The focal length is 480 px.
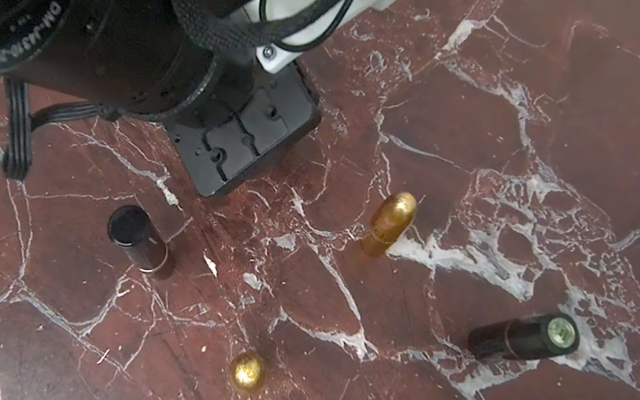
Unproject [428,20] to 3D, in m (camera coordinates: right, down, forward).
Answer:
(0.080, -0.127, 0.379)

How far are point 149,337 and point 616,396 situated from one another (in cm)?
28.2

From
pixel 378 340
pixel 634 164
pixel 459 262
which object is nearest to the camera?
pixel 378 340

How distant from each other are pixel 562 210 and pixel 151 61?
29.1 cm

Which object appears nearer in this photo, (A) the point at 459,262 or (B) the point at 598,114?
(A) the point at 459,262

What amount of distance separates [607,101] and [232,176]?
0.981ft

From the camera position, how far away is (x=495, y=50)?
37.7cm

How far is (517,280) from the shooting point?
1.053 ft

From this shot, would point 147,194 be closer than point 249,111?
No

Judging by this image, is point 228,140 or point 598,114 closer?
point 228,140

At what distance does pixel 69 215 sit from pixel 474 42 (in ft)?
1.022

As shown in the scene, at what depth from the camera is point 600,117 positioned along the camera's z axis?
1.211ft

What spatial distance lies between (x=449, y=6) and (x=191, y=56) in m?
0.278

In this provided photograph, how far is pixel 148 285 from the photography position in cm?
28.9

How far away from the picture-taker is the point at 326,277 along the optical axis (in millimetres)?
305

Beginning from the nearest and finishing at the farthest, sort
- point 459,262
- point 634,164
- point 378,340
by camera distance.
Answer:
point 378,340, point 459,262, point 634,164

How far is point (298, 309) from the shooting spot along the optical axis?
0.973 ft

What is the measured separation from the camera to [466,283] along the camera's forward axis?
0.316 meters

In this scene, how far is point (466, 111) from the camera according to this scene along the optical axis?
357 millimetres

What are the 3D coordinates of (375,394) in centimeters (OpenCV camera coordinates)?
(3.1, 10.7, 28.6)

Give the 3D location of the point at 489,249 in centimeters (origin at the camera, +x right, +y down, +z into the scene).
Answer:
(10.8, 3.0, 32.5)

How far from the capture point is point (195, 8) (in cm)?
14.7
